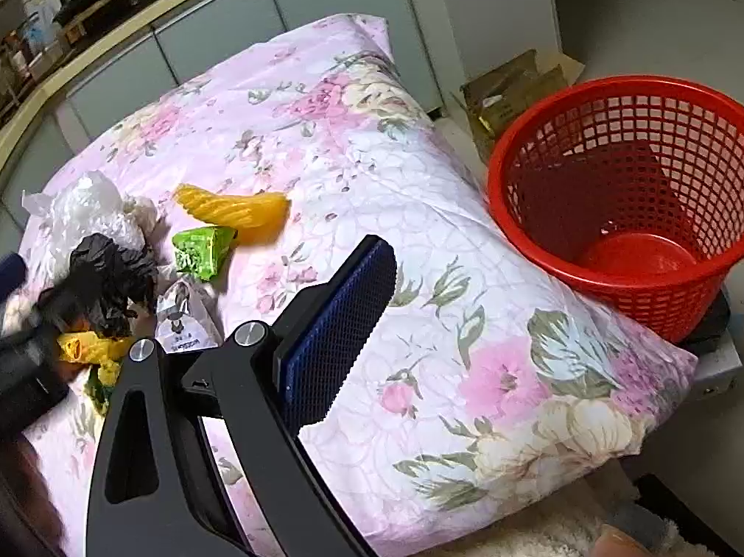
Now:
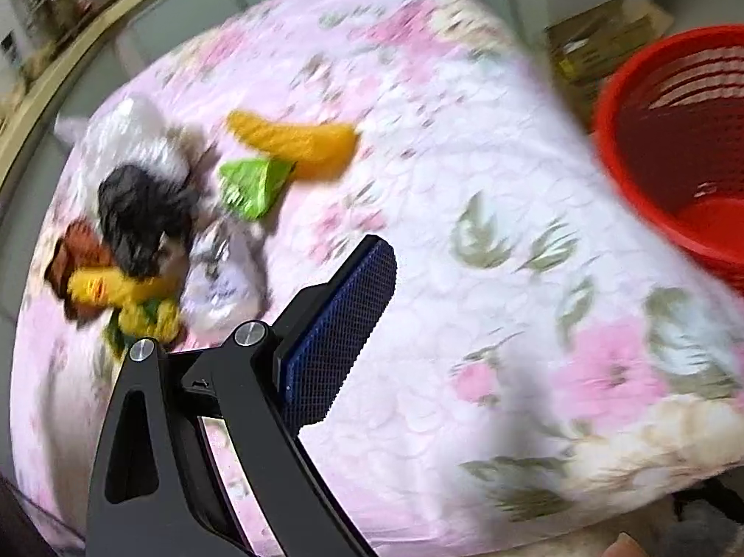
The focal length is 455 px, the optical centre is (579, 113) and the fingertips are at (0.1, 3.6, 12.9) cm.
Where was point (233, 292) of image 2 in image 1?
[196, 341]
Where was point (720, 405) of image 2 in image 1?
[597, 403]
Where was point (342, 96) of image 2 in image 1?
[272, 168]
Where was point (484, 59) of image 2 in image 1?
[391, 128]
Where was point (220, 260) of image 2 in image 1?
[183, 315]
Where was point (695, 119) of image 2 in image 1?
[588, 165]
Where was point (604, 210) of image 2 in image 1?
[492, 253]
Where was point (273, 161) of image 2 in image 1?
[218, 229]
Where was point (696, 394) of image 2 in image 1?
[576, 395]
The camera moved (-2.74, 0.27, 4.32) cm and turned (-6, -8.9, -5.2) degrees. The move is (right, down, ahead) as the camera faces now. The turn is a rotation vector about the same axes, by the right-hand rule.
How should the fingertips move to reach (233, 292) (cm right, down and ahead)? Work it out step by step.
In image 1: (196, 341)
Lens distortion: too large to triangulate
Estimated depth ≈ 16.6 cm
Right of the camera ≈ -17.4 cm
Down from the camera ≈ 9.0 cm
From the fingertips = (right, down, depth) - fingertips = (-17.4, 9.0, 16.6) - (0.1, 3.6, 12.9) = (-17.5, 5.4, 3.7) cm
Between the fingers? no
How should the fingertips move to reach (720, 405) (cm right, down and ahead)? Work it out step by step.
In image 1: (597, 403)
Lens distortion: too large to triangulate
Estimated depth ≈ 13.5 cm
Right of the camera ≈ 5.1 cm
Down from the camera ≈ 10.6 cm
From the fingertips = (right, down, depth) - fingertips = (5.1, 10.6, 13.5) - (0.1, 3.6, 12.9) = (5.0, 7.0, 0.6) cm
Between the fingers? no
